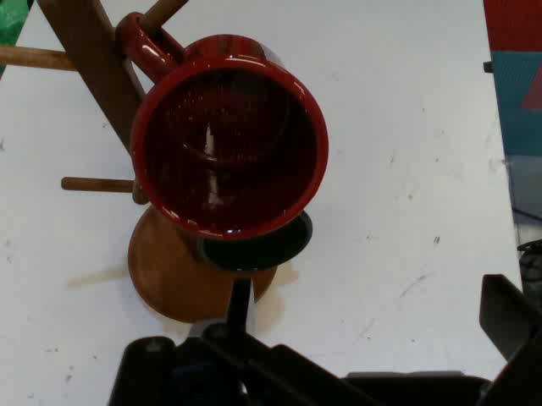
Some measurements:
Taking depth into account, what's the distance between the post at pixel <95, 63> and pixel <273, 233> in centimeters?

Approximately 20 cm.

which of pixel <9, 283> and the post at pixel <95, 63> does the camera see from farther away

Pixel <9, 283>.

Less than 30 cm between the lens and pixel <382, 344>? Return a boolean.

False

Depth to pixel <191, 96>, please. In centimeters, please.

Approximately 30 cm.

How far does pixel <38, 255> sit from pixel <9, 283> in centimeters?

Approximately 4 cm.

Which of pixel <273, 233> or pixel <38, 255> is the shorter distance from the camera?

Pixel <273, 233>.

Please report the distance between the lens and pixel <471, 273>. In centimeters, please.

Approximately 46 cm.

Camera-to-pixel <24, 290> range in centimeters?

Approximately 51 cm.

